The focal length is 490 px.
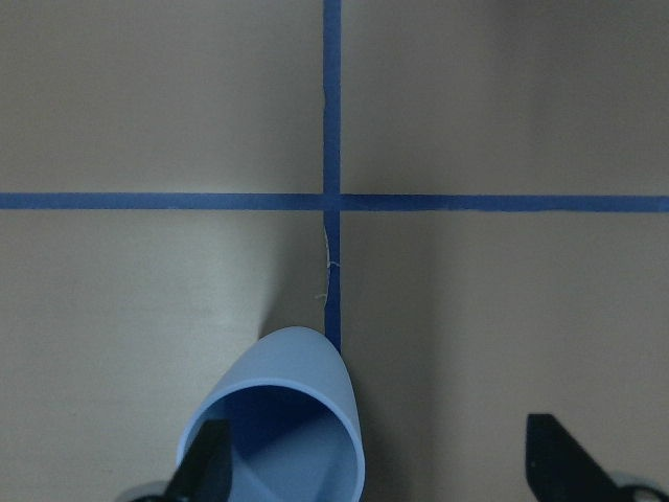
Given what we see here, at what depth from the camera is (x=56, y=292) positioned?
29.8cm

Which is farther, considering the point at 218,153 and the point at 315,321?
the point at 315,321

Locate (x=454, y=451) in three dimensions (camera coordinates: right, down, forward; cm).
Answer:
(7.2, 13.1, 31.9)

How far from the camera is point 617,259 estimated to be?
11.21 inches

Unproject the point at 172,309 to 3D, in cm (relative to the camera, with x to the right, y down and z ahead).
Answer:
(-10.4, 3.6, 29.9)

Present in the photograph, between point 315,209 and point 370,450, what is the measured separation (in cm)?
16.5

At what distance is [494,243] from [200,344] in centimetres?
18.9

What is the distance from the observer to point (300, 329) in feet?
0.949

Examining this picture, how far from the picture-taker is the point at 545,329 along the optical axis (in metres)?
0.297

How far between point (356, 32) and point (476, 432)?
0.252m

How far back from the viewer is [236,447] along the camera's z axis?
251 mm

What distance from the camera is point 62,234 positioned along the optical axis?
29.0cm

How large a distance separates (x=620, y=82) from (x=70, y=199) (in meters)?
0.315

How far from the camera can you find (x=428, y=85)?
0.868 ft

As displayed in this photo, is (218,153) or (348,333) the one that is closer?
(218,153)

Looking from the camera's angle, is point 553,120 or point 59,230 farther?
point 59,230

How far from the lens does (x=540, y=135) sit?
27.0 cm

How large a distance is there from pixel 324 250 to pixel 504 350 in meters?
0.127

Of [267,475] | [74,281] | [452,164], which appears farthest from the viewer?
[74,281]

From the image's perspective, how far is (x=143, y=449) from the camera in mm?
324

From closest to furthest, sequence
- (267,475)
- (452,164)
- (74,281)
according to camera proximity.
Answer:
(267,475)
(452,164)
(74,281)

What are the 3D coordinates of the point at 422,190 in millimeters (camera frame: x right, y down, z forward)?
(45, -34, 278)

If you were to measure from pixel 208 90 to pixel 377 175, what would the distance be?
0.104 meters
